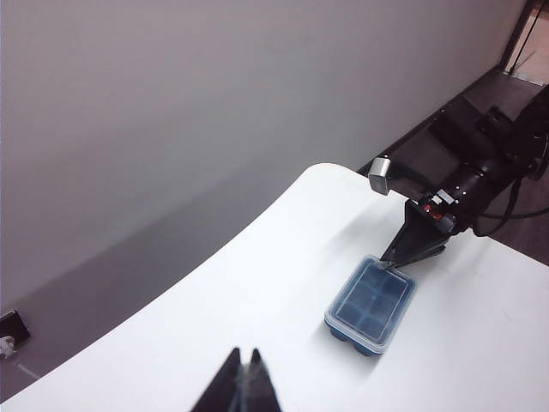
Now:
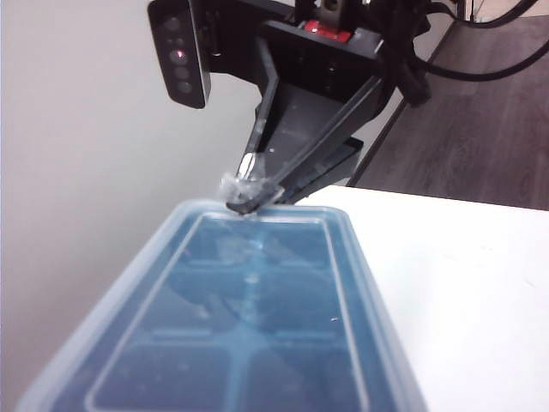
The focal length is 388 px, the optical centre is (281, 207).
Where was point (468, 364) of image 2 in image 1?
[436, 362]
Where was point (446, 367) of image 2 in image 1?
[416, 358]
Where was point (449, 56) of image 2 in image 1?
[478, 98]
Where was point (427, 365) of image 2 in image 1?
[401, 351]
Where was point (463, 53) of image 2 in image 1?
[492, 100]
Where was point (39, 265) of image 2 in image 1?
[54, 144]
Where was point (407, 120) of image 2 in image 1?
[420, 142]
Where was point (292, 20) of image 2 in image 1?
moved
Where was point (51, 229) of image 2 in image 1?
[77, 114]
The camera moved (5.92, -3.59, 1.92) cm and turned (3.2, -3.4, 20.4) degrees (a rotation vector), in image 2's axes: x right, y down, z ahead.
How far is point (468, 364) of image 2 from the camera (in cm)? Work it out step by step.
In image 1: (436, 362)
Lens distortion: small
Without the rotation = (436, 362) rotated by (-3.2, 3.4, -20.4) degrees = (518, 320)
Parallax in x = 518 - 468 = 50 px
Pixels from centre = 518 - 281 = 237 px
Depth = (focal length * move right - pixels from centre * move ahead) / parallax = (388 * 5.92 - 237 * 1.92) / 50 = (2296.96 - 455.04) / 50 = 1841.92 / 50 = 36.8 cm
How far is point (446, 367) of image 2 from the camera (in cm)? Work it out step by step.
In image 1: (416, 358)
Lens distortion: small
Without the rotation = (416, 358) rotated by (-3.2, 3.4, -20.4) degrees = (496, 324)
Parallax in x = 496 - 446 = 50 px
Pixels from centre = 496 - 281 = 215 px
Depth = (focal length * move right - pixels from centre * move ahead) / parallax = (388 * 5.92 - 215 * 1.92) / 50 = (2296.96 - 412.8) / 50 = 1884.16 / 50 = 37.7 cm
